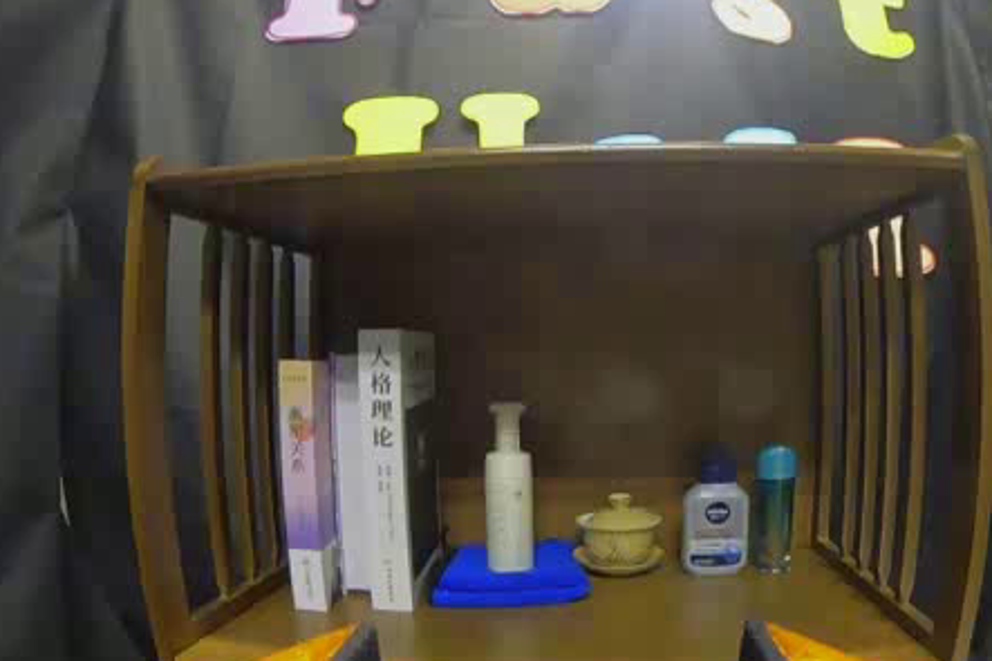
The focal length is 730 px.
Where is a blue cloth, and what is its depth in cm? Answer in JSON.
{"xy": [551, 581], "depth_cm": 61.8}
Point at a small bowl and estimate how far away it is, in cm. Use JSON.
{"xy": [621, 525], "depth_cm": 67.9}
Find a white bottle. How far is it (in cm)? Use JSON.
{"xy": [513, 491], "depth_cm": 67.0}
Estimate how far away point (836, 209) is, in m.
0.57
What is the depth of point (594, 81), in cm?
127.9
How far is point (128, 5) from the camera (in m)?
1.05
